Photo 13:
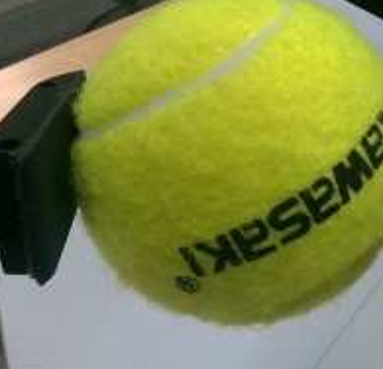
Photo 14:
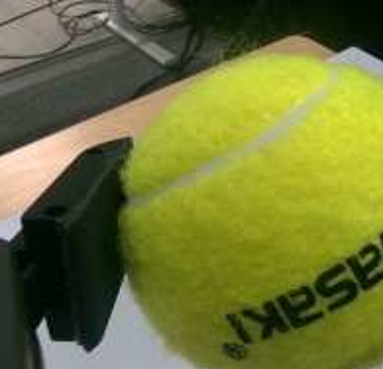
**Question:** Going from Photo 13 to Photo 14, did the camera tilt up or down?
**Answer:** up

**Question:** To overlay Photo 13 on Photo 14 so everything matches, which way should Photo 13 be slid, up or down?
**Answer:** down

